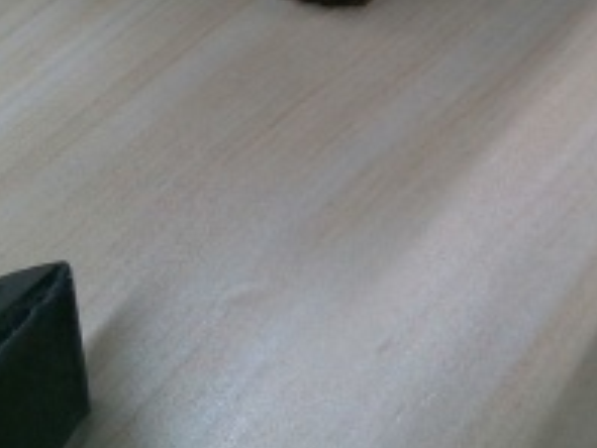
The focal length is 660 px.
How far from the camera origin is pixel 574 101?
0.121 meters

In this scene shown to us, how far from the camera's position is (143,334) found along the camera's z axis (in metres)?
0.105

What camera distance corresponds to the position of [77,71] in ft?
0.435

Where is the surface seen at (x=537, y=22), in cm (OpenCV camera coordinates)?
(4.9, -4.1, 13.1)

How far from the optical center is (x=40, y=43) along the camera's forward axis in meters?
0.137

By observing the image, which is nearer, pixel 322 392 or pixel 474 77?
pixel 322 392

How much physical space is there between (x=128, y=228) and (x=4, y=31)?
0.057 meters

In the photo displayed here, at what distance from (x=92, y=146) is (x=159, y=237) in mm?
24

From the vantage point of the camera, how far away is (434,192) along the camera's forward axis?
114mm

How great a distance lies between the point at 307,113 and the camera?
0.124 meters

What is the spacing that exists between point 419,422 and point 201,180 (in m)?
0.056

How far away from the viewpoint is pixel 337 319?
0.104 metres

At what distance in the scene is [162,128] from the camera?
12.4 cm

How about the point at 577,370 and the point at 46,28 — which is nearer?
the point at 577,370

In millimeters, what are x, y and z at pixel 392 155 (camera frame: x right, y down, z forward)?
(17, -12, 118)

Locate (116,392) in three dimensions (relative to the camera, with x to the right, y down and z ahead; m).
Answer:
(-0.028, 0.026, 0.101)

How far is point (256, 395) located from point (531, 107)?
0.239ft

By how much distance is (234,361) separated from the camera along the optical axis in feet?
0.335

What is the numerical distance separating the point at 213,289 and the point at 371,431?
0.112ft

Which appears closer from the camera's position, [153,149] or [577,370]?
[577,370]

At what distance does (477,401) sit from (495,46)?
7.1cm
